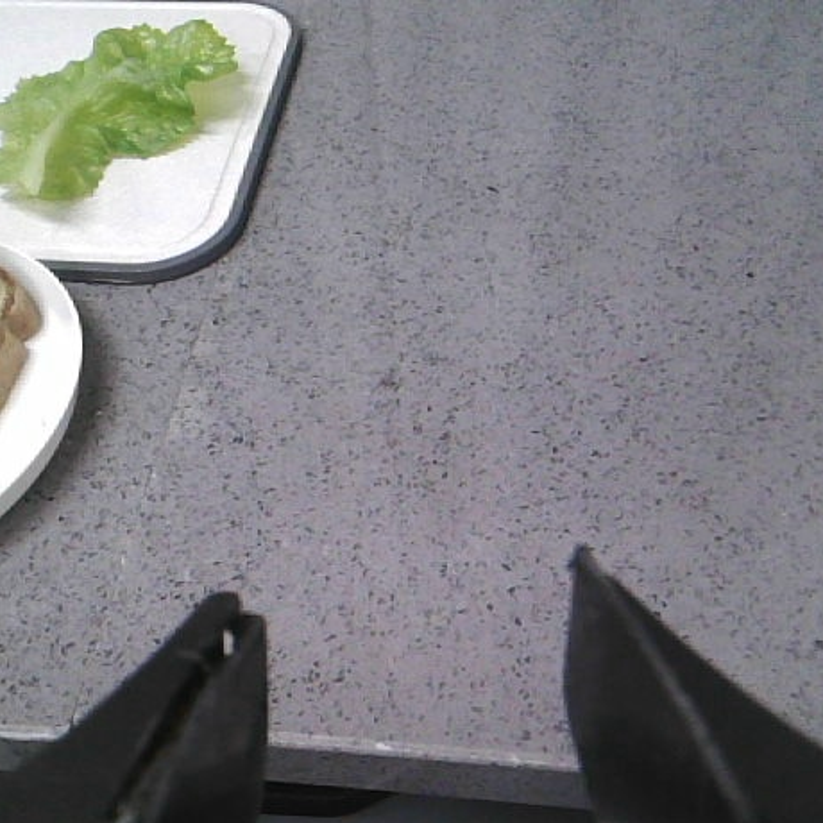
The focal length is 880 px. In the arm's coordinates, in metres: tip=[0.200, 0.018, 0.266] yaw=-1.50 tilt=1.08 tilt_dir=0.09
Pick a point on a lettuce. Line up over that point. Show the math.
Lettuce: pixel (118, 102)
Going straight down, the gripper lands: below the image
Error right in the image ≈ -0.149 m
Error up in the image ≈ 0.360 m
Image right, in the arm's axes = (cos(yaw), sin(yaw)) = (cos(-1.50), sin(-1.50)) = (0.071, -0.997)
Image up, in the arm's axes = (-sin(yaw), cos(yaw)) = (0.997, 0.071)
Move = error right × image right + error up × image up = -0.149 × (0.071, -0.997) + 0.360 × (0.997, 0.071) = (0.348, 0.174) m
Target = tip + move = (0.200, 0.018) + (0.348, 0.174) = (0.548, 0.192) m
Distance to move = √(0.348² + 0.174²) = 0.389 m
Lined up before the move (within 0.02 m)? 0.389 ≥ 0.02, so no
